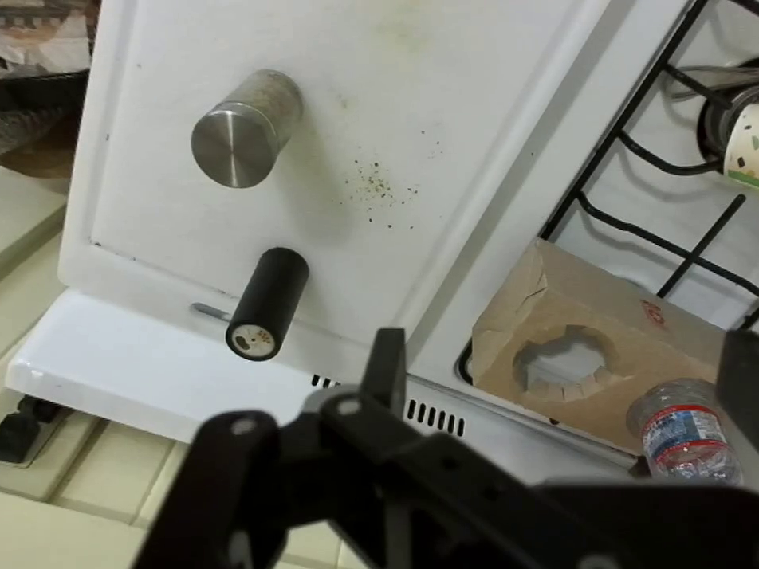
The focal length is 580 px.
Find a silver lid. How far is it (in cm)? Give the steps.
Location: (231, 148)
Endpoints: (206, 174), (264, 116)
Apparent size = sqrt((264 - 206)^2 + (174 - 116)^2) = 82 px
True size ≈ 4.7 cm
Distance from the camera = focal length * true size / apparent size = 580 * 4.7 / 82 = 33.2 cm
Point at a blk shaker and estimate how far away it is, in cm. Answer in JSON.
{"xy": [271, 295], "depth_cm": 41.9}
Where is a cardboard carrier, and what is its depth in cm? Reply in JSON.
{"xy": [628, 343], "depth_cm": 44.3}
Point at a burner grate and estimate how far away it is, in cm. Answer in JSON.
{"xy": [692, 258], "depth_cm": 50.2}
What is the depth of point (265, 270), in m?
0.44
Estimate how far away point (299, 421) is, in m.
0.12
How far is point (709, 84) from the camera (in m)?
0.45
